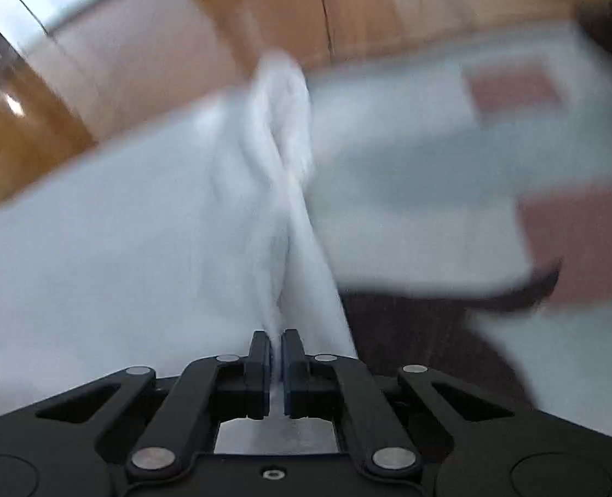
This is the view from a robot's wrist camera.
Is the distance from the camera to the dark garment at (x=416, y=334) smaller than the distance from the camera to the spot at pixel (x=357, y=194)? yes
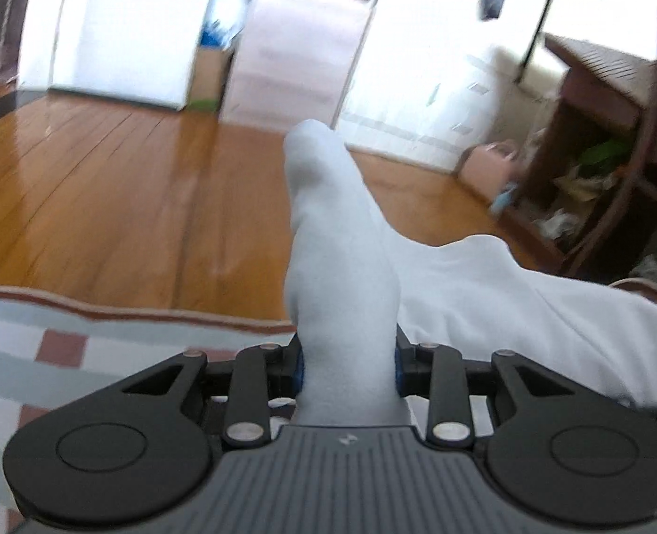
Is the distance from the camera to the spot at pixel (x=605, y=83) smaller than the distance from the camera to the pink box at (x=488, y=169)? yes
